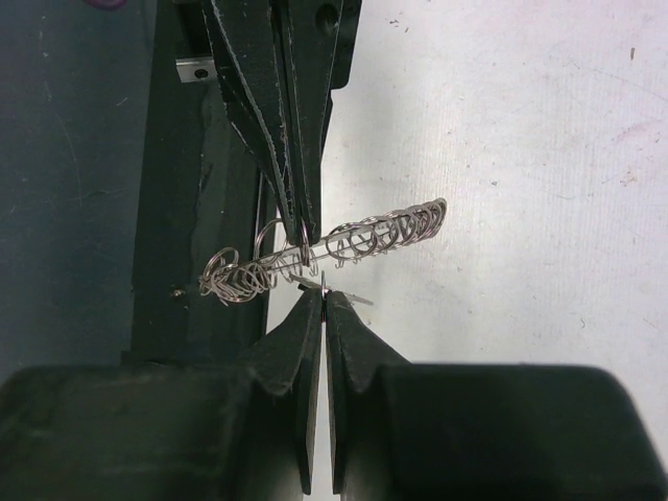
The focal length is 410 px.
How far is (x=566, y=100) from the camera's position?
408 mm

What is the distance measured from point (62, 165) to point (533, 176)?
519mm

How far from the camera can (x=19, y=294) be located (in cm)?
47.4

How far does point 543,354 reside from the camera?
401 millimetres

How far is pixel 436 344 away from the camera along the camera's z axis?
1.357 feet

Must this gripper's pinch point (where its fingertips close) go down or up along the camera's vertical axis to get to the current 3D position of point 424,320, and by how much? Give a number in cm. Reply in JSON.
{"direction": "down", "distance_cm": 5.4}

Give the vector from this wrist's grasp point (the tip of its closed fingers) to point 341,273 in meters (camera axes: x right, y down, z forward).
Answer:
(0.013, 0.007, 0.279)

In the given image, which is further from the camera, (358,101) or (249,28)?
(358,101)

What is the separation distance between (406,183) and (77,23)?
42.6 centimetres

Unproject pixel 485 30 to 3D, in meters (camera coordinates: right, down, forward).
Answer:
(0.159, -0.225, 0.420)

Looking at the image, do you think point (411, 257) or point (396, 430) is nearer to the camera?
point (396, 430)

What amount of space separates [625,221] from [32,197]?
64.1cm

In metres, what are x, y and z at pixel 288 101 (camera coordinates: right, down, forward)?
(-0.015, -0.052, 0.144)

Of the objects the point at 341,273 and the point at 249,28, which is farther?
the point at 341,273

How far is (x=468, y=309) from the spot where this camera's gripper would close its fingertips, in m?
0.300

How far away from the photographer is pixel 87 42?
1.554 feet

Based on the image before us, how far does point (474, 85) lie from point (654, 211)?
0.214 m

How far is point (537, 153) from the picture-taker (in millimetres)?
409

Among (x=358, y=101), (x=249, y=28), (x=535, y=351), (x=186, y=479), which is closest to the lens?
(x=186, y=479)

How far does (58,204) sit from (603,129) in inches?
23.33

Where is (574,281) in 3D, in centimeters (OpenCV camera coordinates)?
(23.8, 3.2, 40.0)

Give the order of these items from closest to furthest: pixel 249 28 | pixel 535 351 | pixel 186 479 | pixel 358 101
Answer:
pixel 186 479 < pixel 249 28 < pixel 535 351 < pixel 358 101

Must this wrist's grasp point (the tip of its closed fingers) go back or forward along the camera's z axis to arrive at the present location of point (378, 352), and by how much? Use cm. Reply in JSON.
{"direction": "back", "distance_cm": 6.1}

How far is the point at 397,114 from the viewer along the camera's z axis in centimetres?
42.8

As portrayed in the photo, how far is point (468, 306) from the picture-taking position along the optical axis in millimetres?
412

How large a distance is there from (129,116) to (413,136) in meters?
0.319

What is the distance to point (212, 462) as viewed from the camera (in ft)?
0.103
